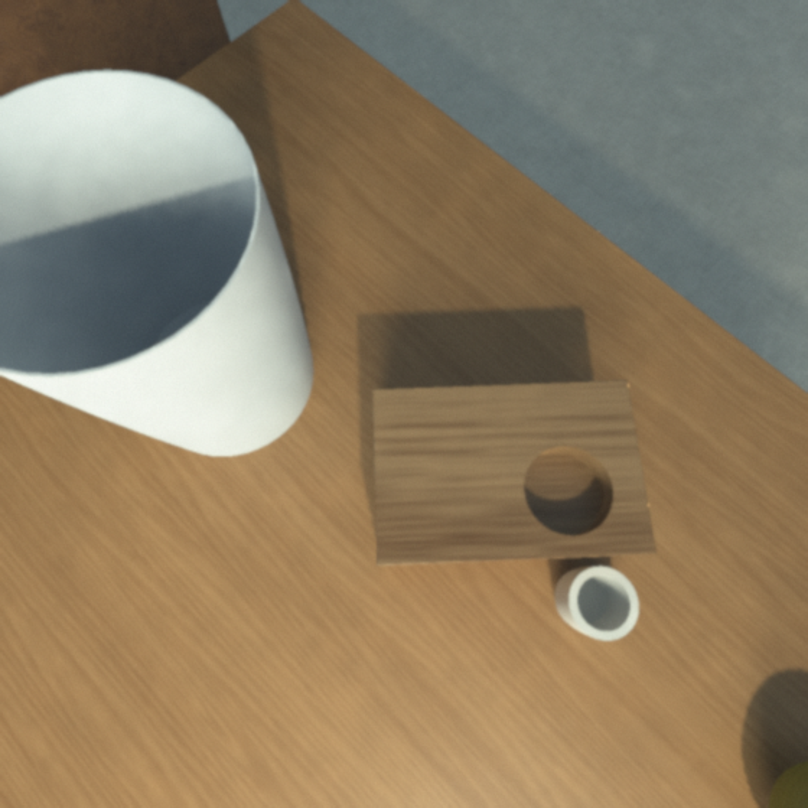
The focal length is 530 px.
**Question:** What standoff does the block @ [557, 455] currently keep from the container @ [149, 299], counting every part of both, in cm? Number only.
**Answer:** 4.0

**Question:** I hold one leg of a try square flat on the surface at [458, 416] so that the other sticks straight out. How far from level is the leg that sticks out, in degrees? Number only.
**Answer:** 90

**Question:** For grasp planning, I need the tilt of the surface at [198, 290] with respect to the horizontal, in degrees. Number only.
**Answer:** 86

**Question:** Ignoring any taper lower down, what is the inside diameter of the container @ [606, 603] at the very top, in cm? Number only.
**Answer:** 2.6

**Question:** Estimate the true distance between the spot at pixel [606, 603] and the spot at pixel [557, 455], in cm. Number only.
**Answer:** 8.7

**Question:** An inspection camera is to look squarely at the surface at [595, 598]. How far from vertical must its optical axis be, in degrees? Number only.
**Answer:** 0

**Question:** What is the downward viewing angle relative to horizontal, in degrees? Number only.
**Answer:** 73

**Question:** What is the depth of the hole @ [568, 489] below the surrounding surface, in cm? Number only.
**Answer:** 1.6

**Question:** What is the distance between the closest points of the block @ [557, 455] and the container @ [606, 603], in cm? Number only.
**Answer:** 0.5

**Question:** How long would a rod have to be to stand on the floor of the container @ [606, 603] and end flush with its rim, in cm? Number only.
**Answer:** 2.8

